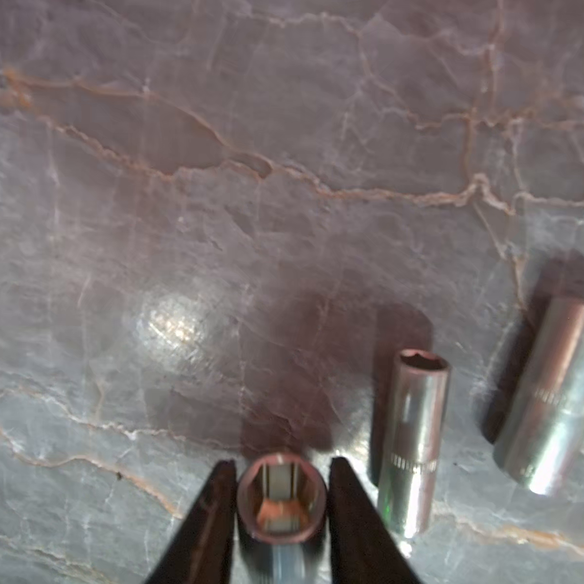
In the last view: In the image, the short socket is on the right.
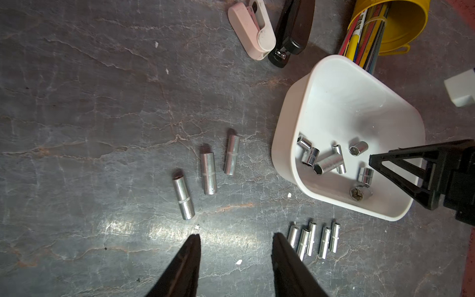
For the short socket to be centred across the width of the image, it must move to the left.
